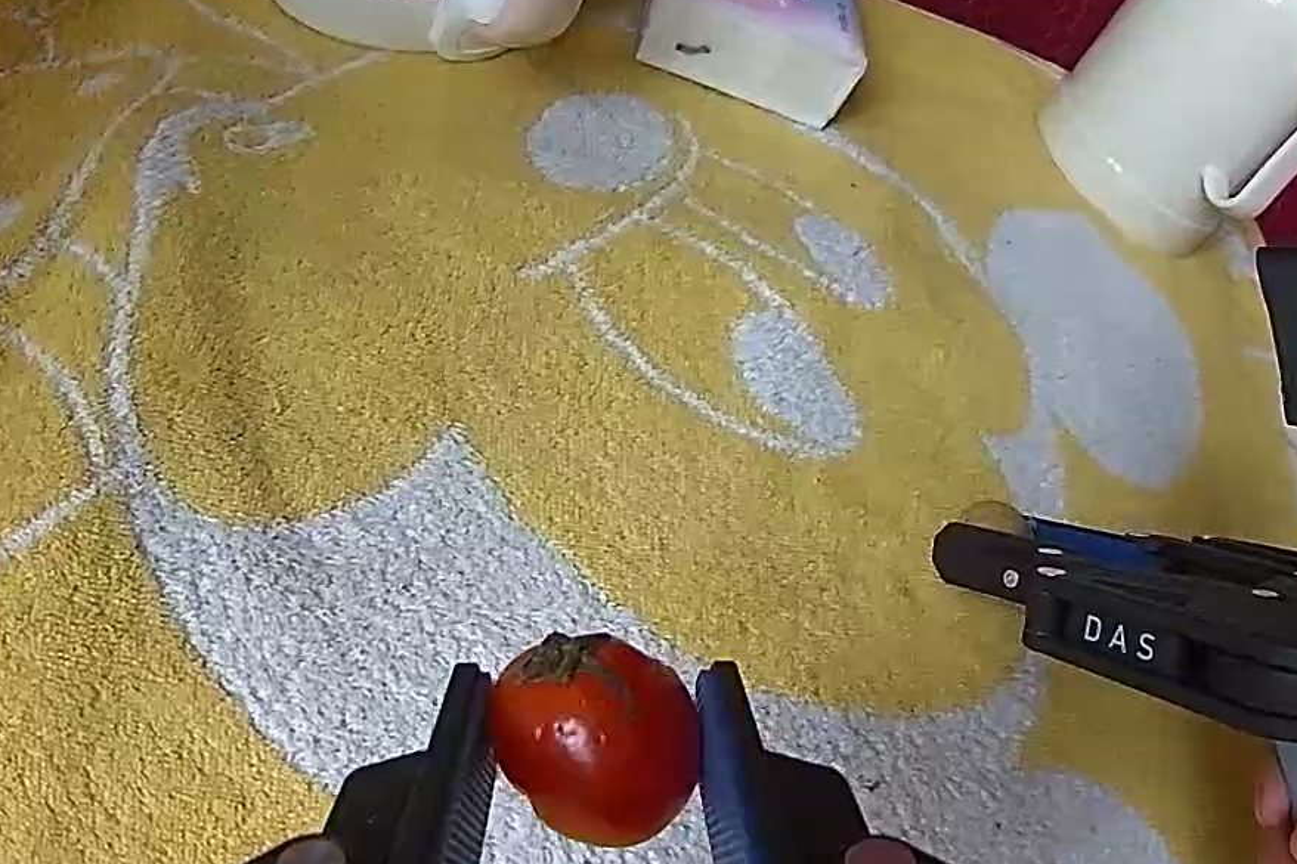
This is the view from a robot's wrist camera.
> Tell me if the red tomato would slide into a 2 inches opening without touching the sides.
Yes.
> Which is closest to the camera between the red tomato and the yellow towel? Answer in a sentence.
That would be the red tomato.
